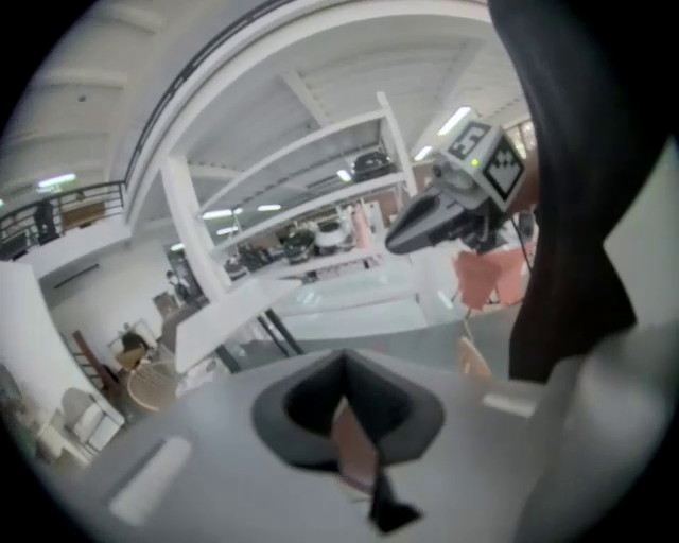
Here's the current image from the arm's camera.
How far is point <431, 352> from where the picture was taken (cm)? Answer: 94.1 cm
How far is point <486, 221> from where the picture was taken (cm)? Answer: 14.2 cm
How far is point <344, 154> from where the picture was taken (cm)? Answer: 127.8 cm
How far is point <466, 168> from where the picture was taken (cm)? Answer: 12.0 cm
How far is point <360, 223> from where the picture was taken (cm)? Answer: 104.5 cm
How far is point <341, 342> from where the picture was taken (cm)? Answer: 135.6 cm
